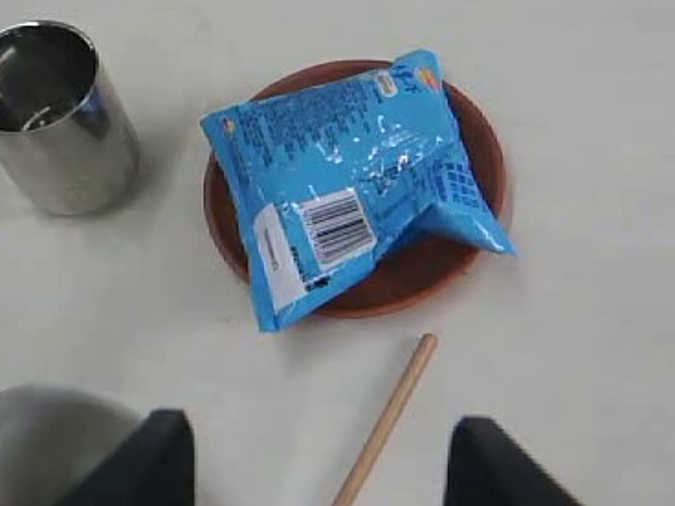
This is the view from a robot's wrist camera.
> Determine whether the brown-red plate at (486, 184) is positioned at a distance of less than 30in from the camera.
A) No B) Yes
B
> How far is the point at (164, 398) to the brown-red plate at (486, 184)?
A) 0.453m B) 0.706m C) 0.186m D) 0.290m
C
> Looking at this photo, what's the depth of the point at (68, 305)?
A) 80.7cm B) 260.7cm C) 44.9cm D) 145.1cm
C
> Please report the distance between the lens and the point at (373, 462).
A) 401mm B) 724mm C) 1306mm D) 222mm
A
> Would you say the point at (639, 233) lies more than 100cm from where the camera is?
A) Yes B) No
B
